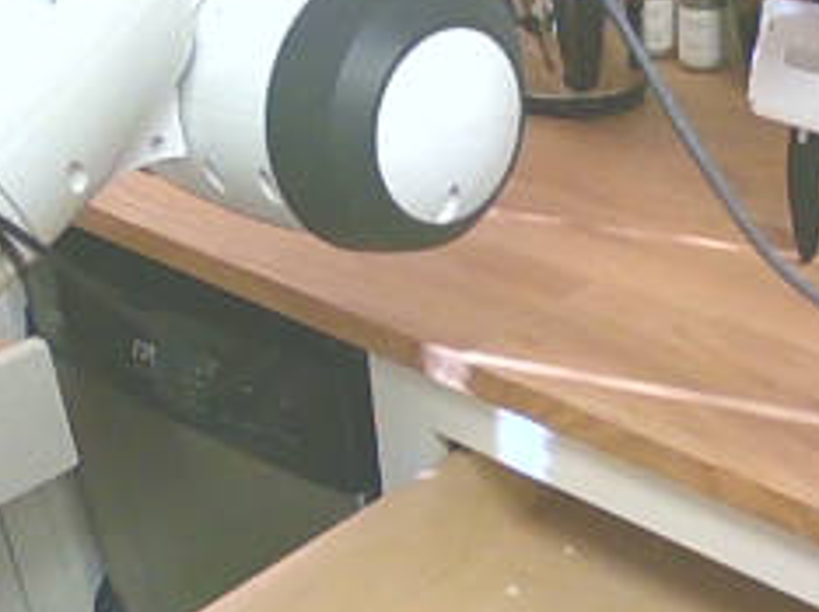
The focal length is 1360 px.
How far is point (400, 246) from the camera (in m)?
0.489
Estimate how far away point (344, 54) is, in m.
0.447
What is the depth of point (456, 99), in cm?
46.4
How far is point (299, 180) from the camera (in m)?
0.467
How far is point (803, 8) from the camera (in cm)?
91.2
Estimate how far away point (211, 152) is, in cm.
49.2
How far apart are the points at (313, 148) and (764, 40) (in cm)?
54.6
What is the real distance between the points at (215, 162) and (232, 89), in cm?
3.3
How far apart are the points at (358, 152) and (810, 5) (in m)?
0.543
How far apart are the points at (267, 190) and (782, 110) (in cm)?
53.3
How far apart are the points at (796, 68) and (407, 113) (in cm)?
52.3
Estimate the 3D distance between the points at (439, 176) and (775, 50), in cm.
51.6
